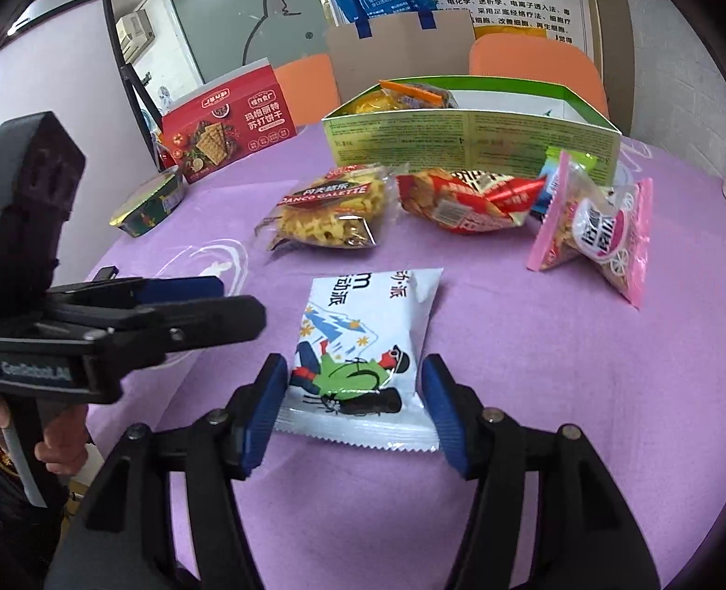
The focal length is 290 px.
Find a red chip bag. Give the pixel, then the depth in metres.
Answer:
[464, 199], 0.144 metres

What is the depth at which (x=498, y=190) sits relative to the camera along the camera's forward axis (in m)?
0.143

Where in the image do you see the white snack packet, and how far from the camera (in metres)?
(366,353), 0.111 metres

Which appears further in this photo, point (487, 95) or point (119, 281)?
point (487, 95)

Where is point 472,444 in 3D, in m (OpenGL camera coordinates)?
(0.030, -0.040, -0.066)

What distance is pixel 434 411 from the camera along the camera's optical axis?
0.303 ft

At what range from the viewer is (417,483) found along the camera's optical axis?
0.334ft

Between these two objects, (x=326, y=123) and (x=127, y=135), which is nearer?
(x=326, y=123)

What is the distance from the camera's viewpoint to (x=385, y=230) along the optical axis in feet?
0.692

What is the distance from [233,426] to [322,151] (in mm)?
368

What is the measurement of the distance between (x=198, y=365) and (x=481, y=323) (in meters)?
0.179

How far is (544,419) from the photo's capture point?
10.3 centimetres

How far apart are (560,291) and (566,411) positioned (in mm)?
73

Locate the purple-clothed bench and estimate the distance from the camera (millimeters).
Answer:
(552, 391), 110 millimeters

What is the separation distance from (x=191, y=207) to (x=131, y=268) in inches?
5.02

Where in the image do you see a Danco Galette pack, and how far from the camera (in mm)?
(328, 209), 192 mm

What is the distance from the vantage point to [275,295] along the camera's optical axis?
19.4cm

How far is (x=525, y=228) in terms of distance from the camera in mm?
181

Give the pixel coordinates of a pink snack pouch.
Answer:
(599, 232)

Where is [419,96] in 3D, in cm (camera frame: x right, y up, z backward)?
(5.0, 16.7, -19.7)

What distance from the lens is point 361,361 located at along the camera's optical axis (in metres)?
0.110

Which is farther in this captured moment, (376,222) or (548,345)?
(376,222)

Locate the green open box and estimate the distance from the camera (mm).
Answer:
(473, 134), 197 mm
